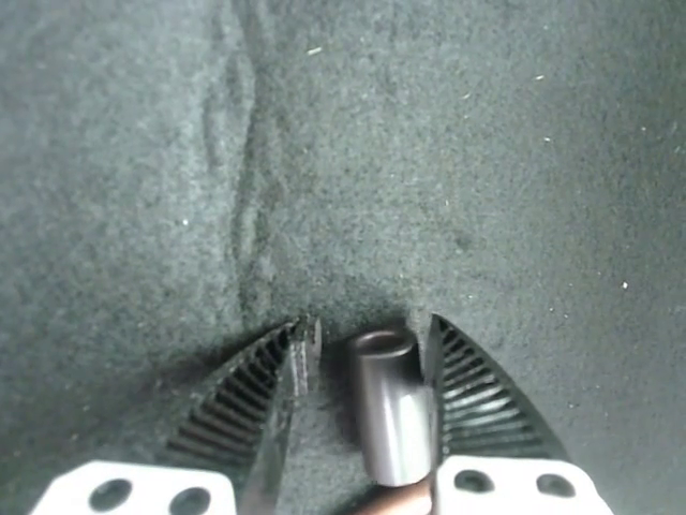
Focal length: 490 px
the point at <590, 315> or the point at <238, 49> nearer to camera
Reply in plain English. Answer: The nearer one is the point at <238, 49>.
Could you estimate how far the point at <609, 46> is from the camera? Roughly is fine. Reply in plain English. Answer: 17 centimeters or so.
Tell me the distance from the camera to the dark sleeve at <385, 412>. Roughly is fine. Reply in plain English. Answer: About 13 centimeters from the camera.
